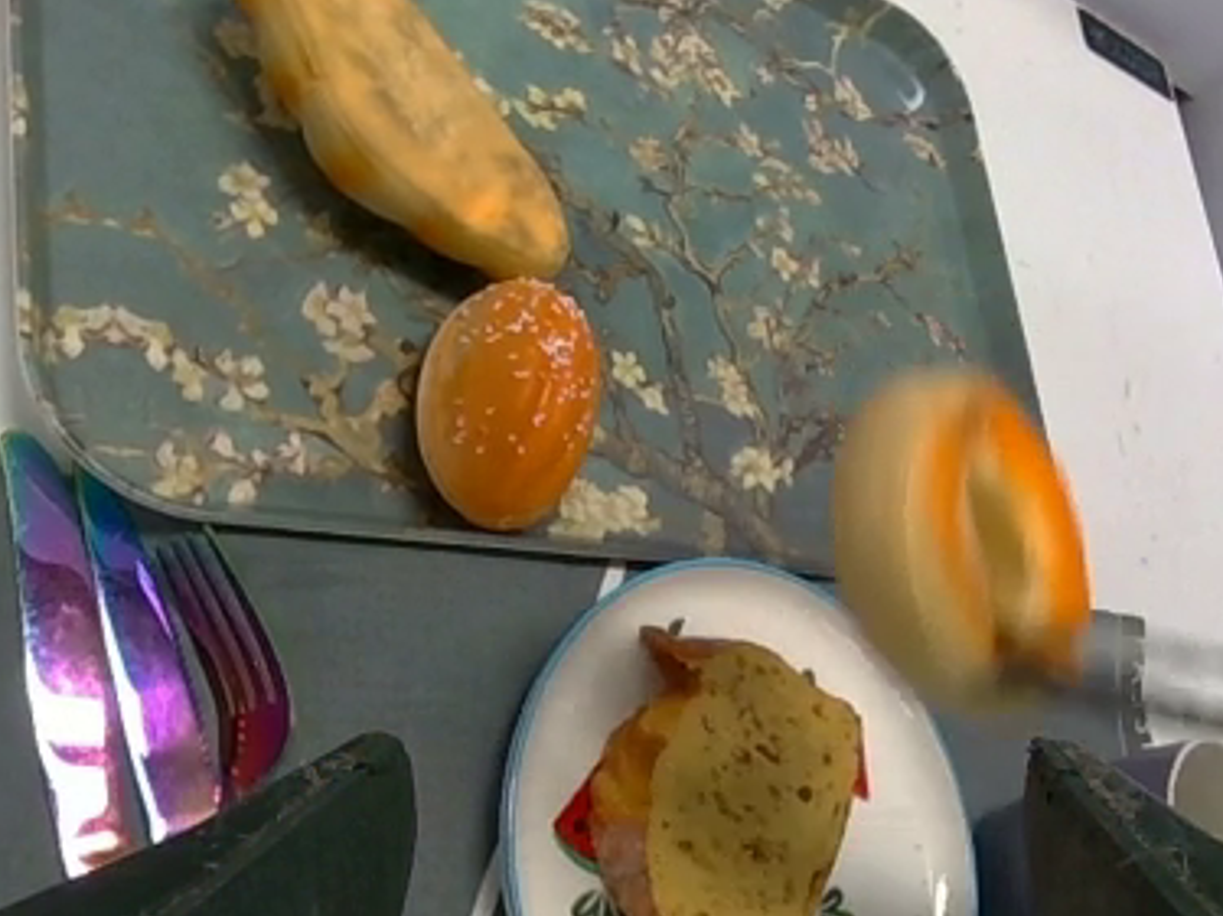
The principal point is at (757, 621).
Question: What is the position of the small round bun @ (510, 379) in inches, measured from the camera along the axes x right, y down, z forward?
Answer: (-2.9, -2.8, 14.9)

Question: where is the bread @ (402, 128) relative to the camera? answer as x, y, z in inches, using x right, y down, z forward.
Answer: (-4.2, -5.8, 15.0)

